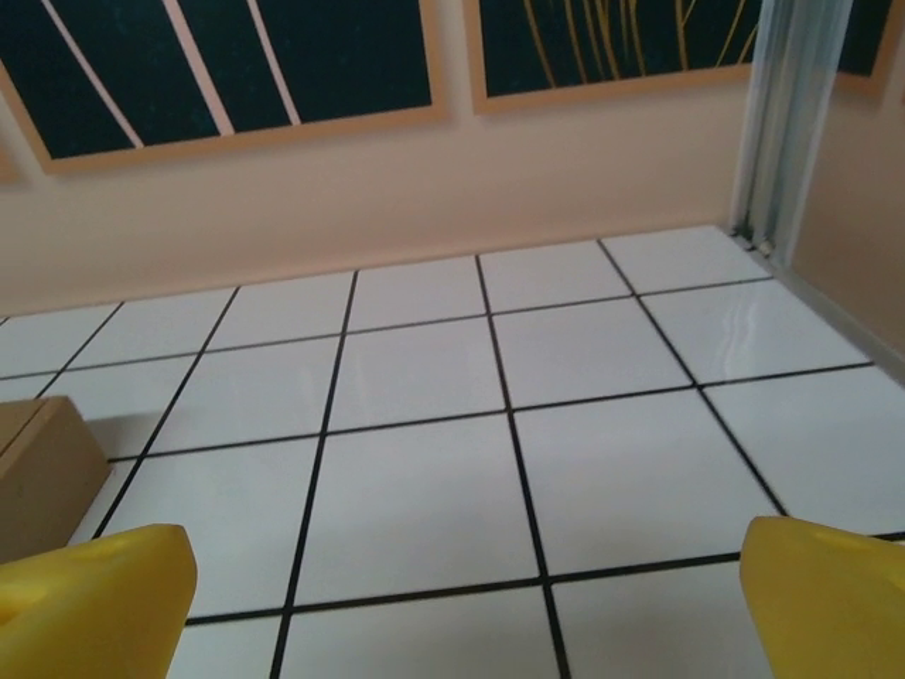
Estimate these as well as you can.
Along the approach vector, what's the offset from the TCP to the paper box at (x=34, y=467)? (Unit: centimeters) No need to be exact.
Answer: 12 centimeters.
Is the gripper currently to the right of the paper box, so that it must move left?
Answer: Yes.
